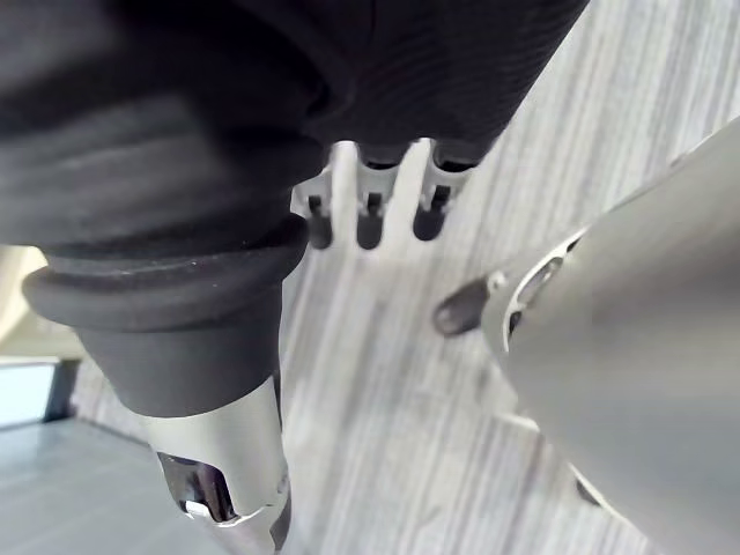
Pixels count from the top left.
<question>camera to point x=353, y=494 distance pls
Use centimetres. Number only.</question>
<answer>61.2</answer>
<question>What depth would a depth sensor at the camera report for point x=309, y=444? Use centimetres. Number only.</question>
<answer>63.6</answer>
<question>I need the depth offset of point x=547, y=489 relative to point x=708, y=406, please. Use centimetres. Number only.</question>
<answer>47.7</answer>
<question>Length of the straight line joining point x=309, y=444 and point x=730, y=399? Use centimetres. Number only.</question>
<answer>64.8</answer>
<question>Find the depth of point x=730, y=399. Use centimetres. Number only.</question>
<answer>6.5</answer>
